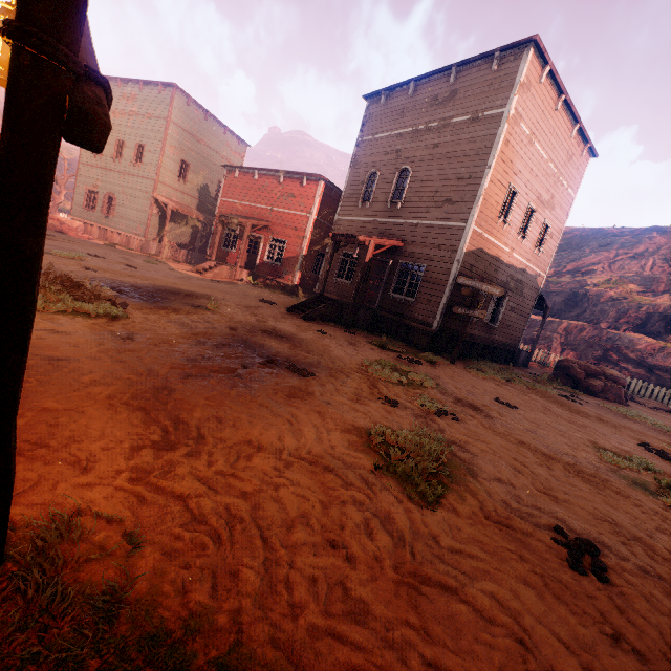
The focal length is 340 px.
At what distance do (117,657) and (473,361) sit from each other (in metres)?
14.0

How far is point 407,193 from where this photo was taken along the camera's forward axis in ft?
47.7

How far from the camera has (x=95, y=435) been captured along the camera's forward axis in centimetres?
280

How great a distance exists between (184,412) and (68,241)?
716 inches

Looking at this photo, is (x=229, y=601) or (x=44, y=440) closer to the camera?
(x=229, y=601)

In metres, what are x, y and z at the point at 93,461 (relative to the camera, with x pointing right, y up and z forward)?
(-1.81, -0.95, 2.52)

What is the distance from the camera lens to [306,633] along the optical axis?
173 centimetres

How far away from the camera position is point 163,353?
16.9 ft

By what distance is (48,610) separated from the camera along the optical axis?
151 centimetres

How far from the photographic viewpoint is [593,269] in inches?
1526

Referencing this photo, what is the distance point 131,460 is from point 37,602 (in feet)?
3.79

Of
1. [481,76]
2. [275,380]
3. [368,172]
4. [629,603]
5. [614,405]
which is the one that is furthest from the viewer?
[368,172]

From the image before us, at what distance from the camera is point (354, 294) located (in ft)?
44.5

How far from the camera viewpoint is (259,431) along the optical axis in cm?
364

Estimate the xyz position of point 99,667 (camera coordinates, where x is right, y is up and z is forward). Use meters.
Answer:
(-0.97, -1.36, 1.37)

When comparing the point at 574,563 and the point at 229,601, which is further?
the point at 574,563

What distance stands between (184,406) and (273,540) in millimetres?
2033

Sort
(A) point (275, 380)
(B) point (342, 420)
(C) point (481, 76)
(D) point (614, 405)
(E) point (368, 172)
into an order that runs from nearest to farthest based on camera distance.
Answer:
(B) point (342, 420), (A) point (275, 380), (C) point (481, 76), (D) point (614, 405), (E) point (368, 172)

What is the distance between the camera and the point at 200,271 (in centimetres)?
1892

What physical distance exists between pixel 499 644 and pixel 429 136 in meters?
16.0

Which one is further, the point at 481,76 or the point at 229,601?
the point at 481,76

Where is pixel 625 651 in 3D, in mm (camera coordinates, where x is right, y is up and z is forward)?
(1910, -2083, 2211)

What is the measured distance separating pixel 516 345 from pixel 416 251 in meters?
8.41
